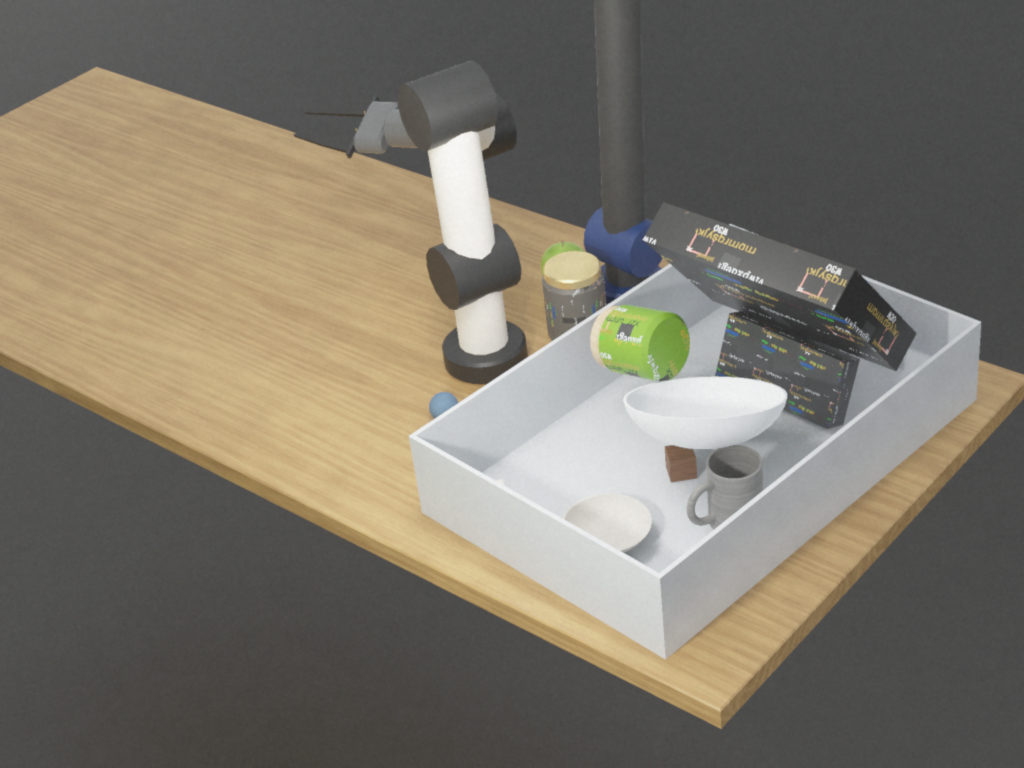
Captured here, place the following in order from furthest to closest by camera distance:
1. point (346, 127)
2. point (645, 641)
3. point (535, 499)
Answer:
point (346, 127), point (535, 499), point (645, 641)

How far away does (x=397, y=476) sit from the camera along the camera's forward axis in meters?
2.265

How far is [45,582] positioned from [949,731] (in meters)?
1.653

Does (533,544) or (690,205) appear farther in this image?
(690,205)

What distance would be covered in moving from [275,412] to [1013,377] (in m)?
0.975

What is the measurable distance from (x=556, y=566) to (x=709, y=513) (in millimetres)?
209

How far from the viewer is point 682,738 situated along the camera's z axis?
9.348 feet

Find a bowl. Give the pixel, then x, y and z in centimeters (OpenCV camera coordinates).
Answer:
(611, 519), at (12.0, 16.3, 214.3)

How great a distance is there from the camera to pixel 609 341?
221.5 cm

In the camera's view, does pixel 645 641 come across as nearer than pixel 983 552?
Yes

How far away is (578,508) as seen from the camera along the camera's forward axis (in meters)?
2.142

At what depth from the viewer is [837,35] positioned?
190.34 inches

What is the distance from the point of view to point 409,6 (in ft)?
17.325

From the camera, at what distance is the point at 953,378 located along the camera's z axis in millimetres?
2204

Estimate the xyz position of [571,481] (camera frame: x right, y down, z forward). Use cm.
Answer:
(7.4, 12.1, 221.6)

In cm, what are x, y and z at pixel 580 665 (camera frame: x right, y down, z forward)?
(11.6, 47.5, 300.4)

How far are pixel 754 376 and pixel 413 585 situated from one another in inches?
43.44

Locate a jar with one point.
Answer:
(640, 342)

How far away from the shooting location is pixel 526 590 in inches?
81.40
